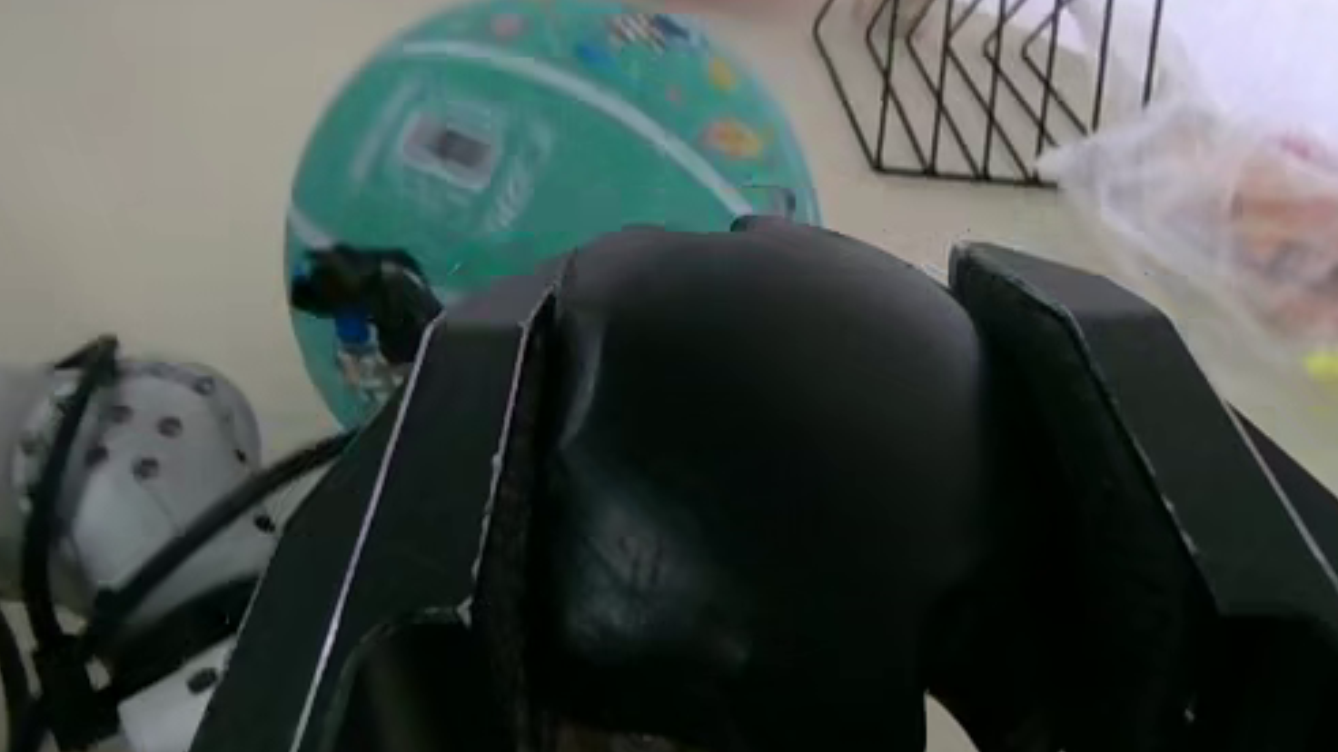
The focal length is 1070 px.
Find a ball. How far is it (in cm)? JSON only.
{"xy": [530, 123], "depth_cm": 28.3}
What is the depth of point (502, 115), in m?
0.285
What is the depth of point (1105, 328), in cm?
7.0
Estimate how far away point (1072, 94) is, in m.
0.710
